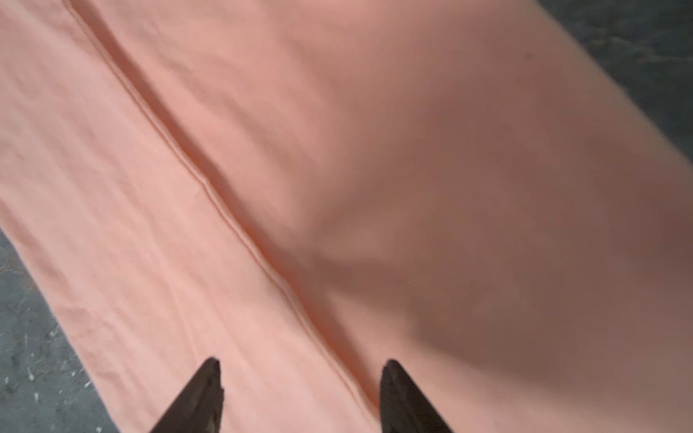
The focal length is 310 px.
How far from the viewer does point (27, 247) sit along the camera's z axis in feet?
0.516

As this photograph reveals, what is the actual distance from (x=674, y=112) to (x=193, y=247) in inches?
6.32

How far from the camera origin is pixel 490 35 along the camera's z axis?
3.82 inches

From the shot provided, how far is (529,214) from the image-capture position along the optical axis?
10.3 centimetres

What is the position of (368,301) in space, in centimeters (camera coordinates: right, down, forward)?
(0.7, 2.9, 11.9)

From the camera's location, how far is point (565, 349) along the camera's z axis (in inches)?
4.25

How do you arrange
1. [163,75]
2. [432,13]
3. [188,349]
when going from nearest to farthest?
[432,13] < [163,75] < [188,349]

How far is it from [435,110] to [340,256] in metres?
0.057

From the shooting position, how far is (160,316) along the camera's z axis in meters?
0.140

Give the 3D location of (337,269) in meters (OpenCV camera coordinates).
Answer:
(-0.004, 0.018, 0.119)

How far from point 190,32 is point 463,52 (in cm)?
10.0

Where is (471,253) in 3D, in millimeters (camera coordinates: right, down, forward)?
(39, 11, 109)

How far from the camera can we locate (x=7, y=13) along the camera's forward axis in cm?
13.2

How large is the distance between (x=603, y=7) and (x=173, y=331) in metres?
0.188

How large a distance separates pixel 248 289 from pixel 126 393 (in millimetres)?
97

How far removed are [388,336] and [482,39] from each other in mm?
97

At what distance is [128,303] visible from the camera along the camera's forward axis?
0.471ft

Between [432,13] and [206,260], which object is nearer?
[432,13]

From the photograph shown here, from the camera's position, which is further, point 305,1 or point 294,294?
point 294,294

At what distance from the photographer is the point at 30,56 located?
0.133m

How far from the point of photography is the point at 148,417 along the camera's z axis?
152mm

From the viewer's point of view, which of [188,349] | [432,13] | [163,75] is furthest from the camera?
[188,349]

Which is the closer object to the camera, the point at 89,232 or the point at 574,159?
the point at 574,159
